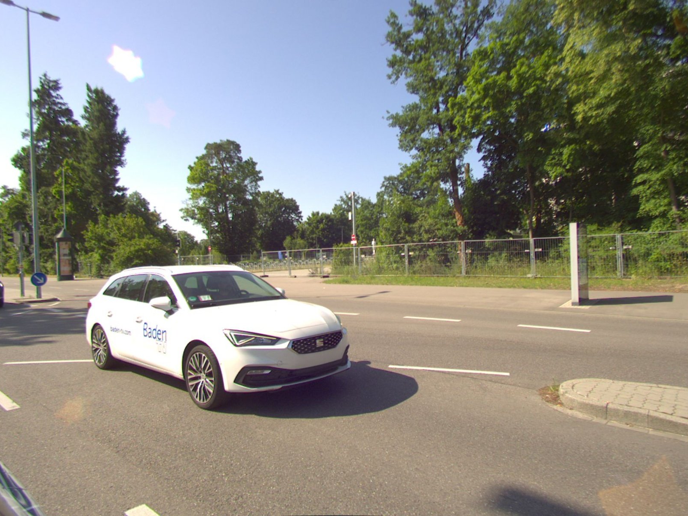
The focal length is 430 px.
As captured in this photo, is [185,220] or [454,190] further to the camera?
[185,220]

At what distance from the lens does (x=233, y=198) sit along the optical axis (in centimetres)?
7143

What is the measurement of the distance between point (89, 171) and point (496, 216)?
166 feet

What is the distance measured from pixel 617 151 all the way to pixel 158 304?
2710cm

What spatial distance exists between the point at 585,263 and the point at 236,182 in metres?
66.1

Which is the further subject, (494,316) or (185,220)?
(185,220)

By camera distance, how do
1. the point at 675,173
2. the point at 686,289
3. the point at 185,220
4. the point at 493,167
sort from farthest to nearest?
the point at 185,220 > the point at 493,167 > the point at 675,173 > the point at 686,289

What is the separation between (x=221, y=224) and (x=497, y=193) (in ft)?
170

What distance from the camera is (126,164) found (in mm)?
56900

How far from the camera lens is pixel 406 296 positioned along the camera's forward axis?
17168 mm

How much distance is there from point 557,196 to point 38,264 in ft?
233

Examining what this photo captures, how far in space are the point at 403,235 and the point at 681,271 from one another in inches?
536

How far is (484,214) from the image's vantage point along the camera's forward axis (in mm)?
26440

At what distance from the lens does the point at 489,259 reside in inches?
1011

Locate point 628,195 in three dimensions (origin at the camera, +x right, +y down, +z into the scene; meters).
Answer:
(13.74, -2.92, 20.98)

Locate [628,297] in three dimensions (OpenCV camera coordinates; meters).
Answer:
(9.05, 1.22, 13.81)

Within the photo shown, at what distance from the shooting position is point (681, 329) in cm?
891

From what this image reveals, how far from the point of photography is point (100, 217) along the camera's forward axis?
5648 cm

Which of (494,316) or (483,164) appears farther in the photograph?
(483,164)

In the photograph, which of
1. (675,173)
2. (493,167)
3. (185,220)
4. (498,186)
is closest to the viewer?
(675,173)

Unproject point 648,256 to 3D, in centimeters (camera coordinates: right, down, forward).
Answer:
(1296, -4, 1849)

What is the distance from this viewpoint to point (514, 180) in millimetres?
25568

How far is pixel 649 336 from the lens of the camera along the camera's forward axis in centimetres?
818
